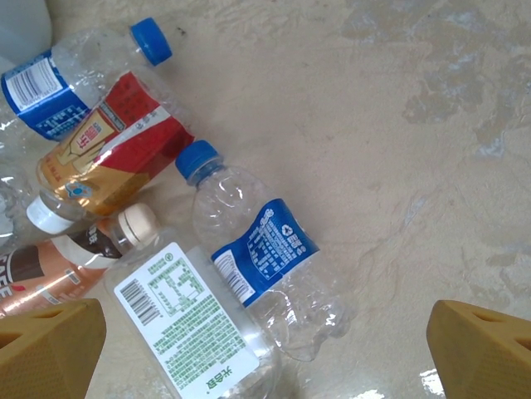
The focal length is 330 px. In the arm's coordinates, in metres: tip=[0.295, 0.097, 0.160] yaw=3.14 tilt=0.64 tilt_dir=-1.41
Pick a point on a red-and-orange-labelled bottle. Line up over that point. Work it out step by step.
Red-and-orange-labelled bottle: at (108, 157)
Going straight down, the gripper lands at: (287, 282)
Gap right in the image ~ -0.113 m
Gap up in the image ~ 0.077 m
Image right, in the arm's axes = (cos(yaw), sin(yaw)) = (cos(3.14), sin(3.14)) = (-1.000, 0.002)
Image up, in the arm's axes = (-sin(yaw), cos(yaw)) = (-0.002, -1.000)
Move = gap right * image right + gap up * image up = -0.113 * (-1.000, 0.002) + 0.077 * (-0.002, -1.000) = (0.113, -0.077) m
Target = tip + move = (0.295, 0.097) + (0.113, -0.077) = (0.408, 0.020) m
Distance to move = sqrt(0.113**2 + (-0.077)**2) = 0.137 m
Lined up already (within 0.02 m)? 0.137 >= 0.02, so no
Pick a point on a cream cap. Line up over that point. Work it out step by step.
Cream cap: at (138, 223)
Going straight down, the gripper lands at: (287, 282)
Gap right in the image ~ -0.104 m
Gap up in the image ~ 0.037 m
Image right, in the arm's axes = (cos(yaw), sin(yaw)) = (cos(3.14), sin(3.14)) = (-1.000, 0.002)
Image up, in the arm's axes = (-sin(yaw), cos(yaw)) = (-0.002, -1.000)
Move = gap right * image right + gap up * image up = -0.104 * (-1.000, 0.002) + 0.037 * (-0.002, -1.000) = (0.104, -0.037) m
Target = tip + move = (0.295, 0.097) + (0.104, -0.037) = (0.399, 0.060) m
Distance to move = sqrt(0.104**2 + (-0.037)**2) = 0.110 m
Lined up already (within 0.02 m)? 0.110 >= 0.02, so no
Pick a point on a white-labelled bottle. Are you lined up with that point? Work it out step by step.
White-labelled bottle: at (187, 319)
Going straight down, the gripper lands at: (287, 282)
Gap right in the image ~ -0.064 m
Gap up in the image ~ -0.024 m
Image right, in the arm's axes = (cos(yaw), sin(yaw)) = (cos(3.14), sin(3.14)) = (-1.000, 0.002)
Image up, in the arm's axes = (-sin(yaw), cos(yaw)) = (-0.002, -1.000)
Move = gap right * image right + gap up * image up = -0.064 * (-1.000, 0.002) + (-0.024) * (-0.002, -1.000) = (0.064, 0.024) m
Target = tip + move = (0.295, 0.097) + (0.064, 0.024) = (0.359, 0.121) m
Distance to move = sqrt(0.064**2 + 0.024**2) = 0.068 m
Lined up (within 0.02 m)? 0.068 >= 0.02, so no
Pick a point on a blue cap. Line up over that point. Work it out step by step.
Blue cap: at (152, 41)
Going straight down, the gripper lands at: (287, 282)
Gap right in the image ~ -0.096 m
Gap up in the image ~ 0.166 m
Image right, in the arm's axes = (cos(yaw), sin(yaw)) = (cos(3.14), sin(3.14)) = (-1.000, 0.002)
Image up, in the arm's axes = (-sin(yaw), cos(yaw)) = (-0.002, -1.000)
Move = gap right * image right + gap up * image up = -0.096 * (-1.000, 0.002) + 0.166 * (-0.002, -1.000) = (0.096, -0.166) m
Target = tip + move = (0.295, 0.097) + (0.096, -0.166) = (0.391, -0.069) m
Distance to move = sqrt(0.096**2 + (-0.166)**2) = 0.192 m
Lined up already (within 0.02 m)? 0.192 >= 0.02, so no
